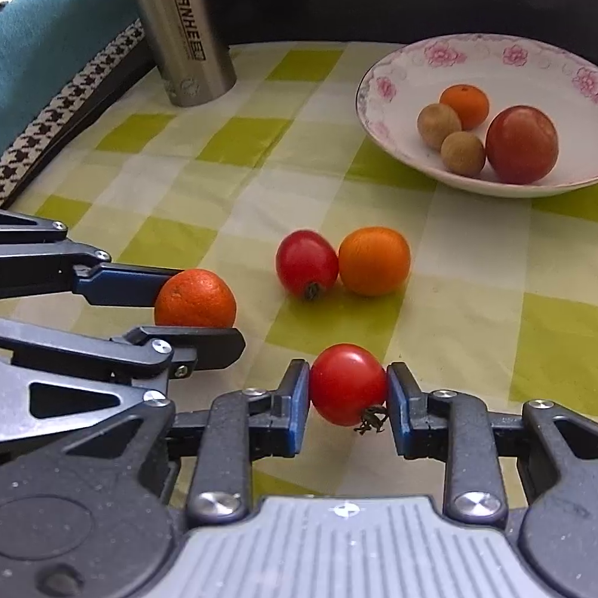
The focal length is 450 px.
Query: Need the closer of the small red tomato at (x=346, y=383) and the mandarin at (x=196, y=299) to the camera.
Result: small red tomato
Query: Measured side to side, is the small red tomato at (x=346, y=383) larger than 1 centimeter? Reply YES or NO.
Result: YES.
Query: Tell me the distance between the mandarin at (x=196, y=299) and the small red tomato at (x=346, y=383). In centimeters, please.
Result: 7.5
